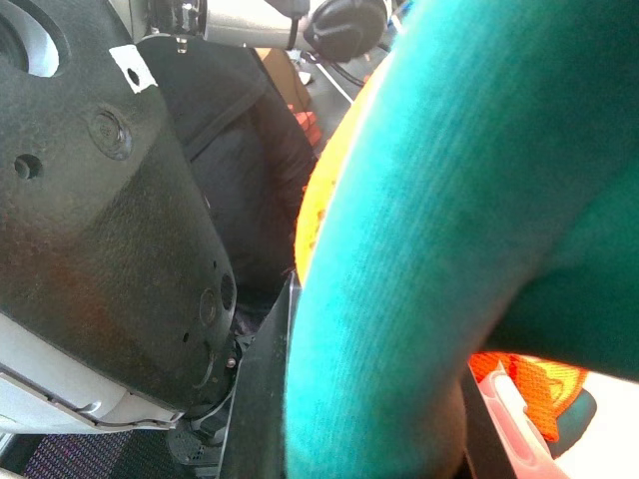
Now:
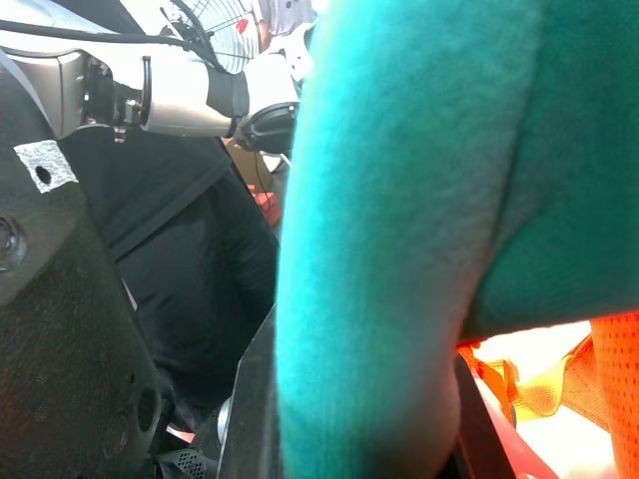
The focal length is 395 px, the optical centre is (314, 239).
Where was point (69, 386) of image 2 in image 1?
[172, 262]
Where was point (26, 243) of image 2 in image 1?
[131, 137]
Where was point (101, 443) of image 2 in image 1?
[198, 312]
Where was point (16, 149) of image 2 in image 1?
[111, 51]
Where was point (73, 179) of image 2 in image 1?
[154, 82]
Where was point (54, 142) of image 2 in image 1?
[134, 46]
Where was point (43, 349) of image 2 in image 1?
[152, 229]
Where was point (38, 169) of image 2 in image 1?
[129, 71]
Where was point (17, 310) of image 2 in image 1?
[132, 193]
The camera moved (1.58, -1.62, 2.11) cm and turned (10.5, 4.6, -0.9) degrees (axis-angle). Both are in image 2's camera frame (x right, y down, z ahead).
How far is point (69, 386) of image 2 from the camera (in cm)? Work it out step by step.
Same point in image 1: (172, 262)
Lens distortion: small
With the camera's turn undone = (172, 262) rotated by (-10.5, -4.6, 0.9) degrees = (129, 336)
Disparity in x = 129 - 69 = 60 px
Pixels from centre = 129 - 314 = -185 px
Depth = (focal length × move right - pixels from centre × move ahead) / disparity = (395 × 1.58 - (-185) × 2.11) / 60 = (624.1 - (-390.35)) / 60 = 1014.45 / 60 = 16.9 cm
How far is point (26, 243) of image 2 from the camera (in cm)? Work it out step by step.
Same point in image 1: (131, 137)
Lens distortion: small
With the camera's turn undone = (131, 137) rotated by (-10.5, -4.6, 0.9) degrees = (98, 206)
Disparity in x = 98 - 26 = 72 px
Pixels from centre = 98 - 314 = -216 px
Depth = (focal length × move right - pixels from centre × move ahead) / disparity = (395 × 1.58 - (-216) × 2.11) / 72 = (624.1 - (-455.76)) / 72 = 1079.86 / 72 = 15.0 cm
